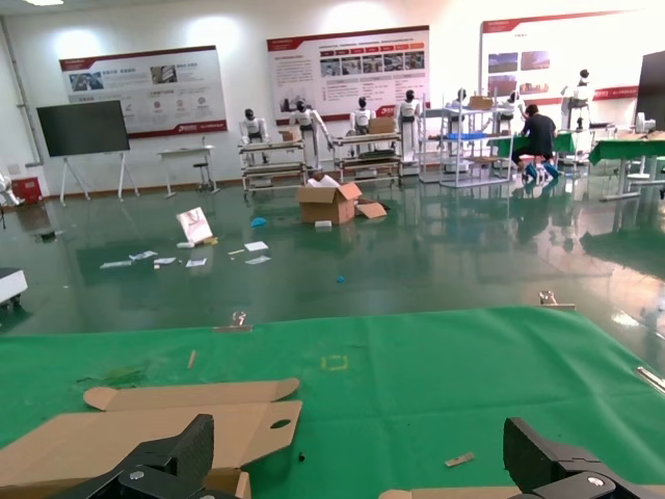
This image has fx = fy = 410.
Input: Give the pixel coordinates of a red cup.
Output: I can't answer that: there isn't a red cup in the photo.
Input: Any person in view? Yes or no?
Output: yes
